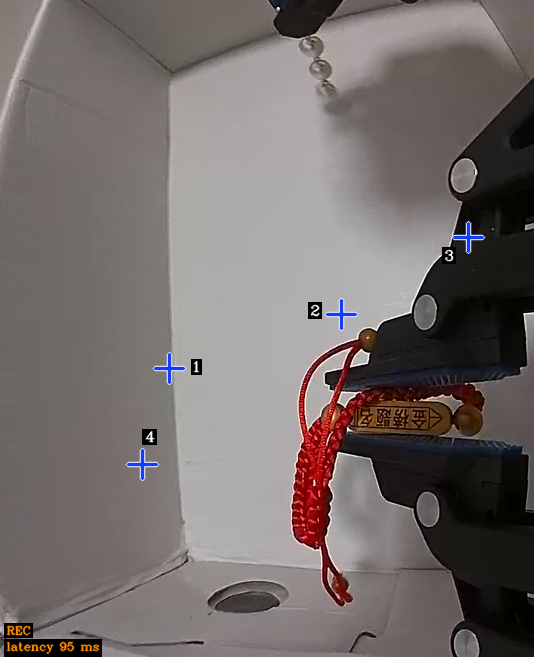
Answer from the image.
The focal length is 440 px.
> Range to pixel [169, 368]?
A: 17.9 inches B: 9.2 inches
B
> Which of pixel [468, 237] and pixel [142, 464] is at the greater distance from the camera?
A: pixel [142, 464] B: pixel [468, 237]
A
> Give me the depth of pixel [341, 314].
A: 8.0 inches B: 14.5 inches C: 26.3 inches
A
